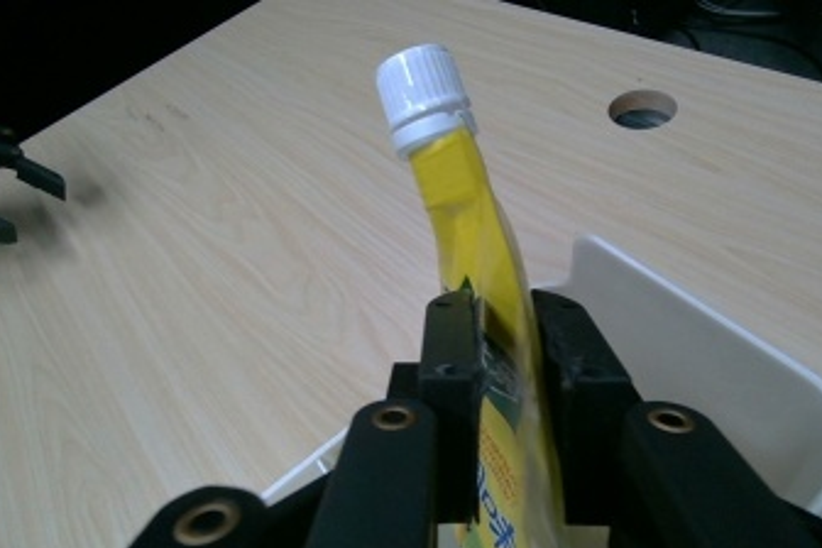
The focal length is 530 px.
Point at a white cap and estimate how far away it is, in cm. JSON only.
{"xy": [424, 96], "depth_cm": 10.0}
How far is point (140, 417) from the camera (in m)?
0.333
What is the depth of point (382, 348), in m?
0.324
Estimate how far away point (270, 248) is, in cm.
40.0
